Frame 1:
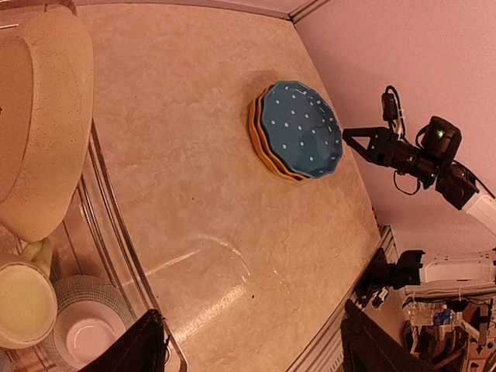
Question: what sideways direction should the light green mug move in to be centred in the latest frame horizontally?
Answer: right

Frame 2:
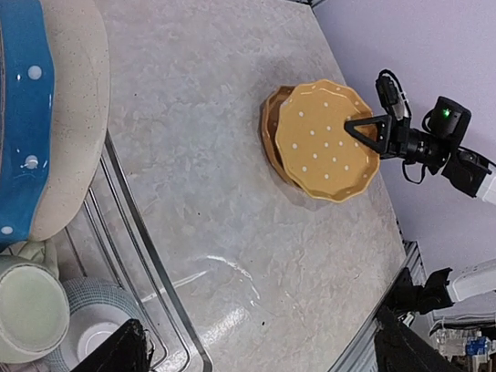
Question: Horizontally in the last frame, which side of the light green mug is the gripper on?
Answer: right

